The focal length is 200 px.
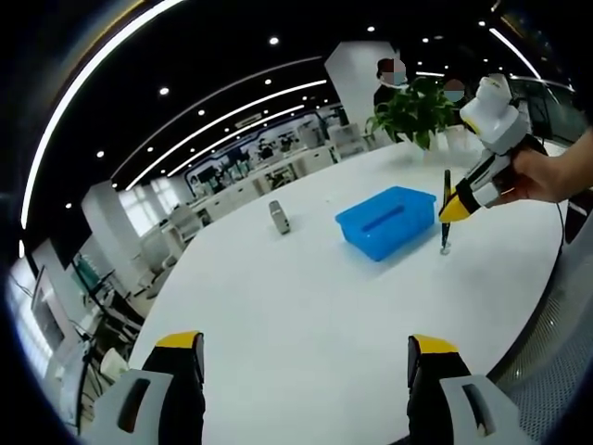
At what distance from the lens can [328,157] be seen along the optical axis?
8.540ft

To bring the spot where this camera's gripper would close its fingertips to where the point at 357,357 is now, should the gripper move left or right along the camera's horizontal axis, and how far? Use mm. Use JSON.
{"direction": "right", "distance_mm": 51}

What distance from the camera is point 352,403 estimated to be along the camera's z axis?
13.8 centimetres

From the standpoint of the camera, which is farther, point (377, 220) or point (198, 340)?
point (377, 220)

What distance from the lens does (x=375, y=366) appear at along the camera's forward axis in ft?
0.54

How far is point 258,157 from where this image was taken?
14.471 ft

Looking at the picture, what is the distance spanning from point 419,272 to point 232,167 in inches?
195.66

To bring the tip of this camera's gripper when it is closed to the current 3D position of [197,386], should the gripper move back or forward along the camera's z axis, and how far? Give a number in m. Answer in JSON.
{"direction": "back", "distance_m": 0.058}

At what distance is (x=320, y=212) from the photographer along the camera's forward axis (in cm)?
55.3

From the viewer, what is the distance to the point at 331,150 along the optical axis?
258.5 cm

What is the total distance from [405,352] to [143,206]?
18.993 ft

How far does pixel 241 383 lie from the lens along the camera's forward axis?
0.19 m

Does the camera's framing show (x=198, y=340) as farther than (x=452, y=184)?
No

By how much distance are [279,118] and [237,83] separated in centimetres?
175.5

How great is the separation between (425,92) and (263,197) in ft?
3.00

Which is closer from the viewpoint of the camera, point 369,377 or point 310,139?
point 369,377

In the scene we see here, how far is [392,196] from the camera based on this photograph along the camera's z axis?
0.39 meters

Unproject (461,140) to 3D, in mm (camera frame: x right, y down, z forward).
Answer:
(501, -324, 423)

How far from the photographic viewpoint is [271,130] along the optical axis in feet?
13.86

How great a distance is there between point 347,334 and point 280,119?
504.5 centimetres

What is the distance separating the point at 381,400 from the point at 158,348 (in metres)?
0.18

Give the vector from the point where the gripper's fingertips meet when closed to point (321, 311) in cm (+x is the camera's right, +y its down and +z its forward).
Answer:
(1.6, 4.1, 14.4)

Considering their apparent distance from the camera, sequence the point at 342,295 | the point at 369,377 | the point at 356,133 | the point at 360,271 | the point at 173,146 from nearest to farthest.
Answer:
the point at 369,377, the point at 342,295, the point at 360,271, the point at 356,133, the point at 173,146

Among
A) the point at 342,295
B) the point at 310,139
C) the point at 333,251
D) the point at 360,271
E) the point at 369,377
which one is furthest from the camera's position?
the point at 310,139

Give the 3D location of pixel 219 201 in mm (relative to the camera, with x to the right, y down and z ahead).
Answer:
(-1211, -537, 2475)

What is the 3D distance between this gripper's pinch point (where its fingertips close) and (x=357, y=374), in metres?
0.11

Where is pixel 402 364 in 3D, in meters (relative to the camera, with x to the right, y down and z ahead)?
(0.097, 0.126, 0.152)
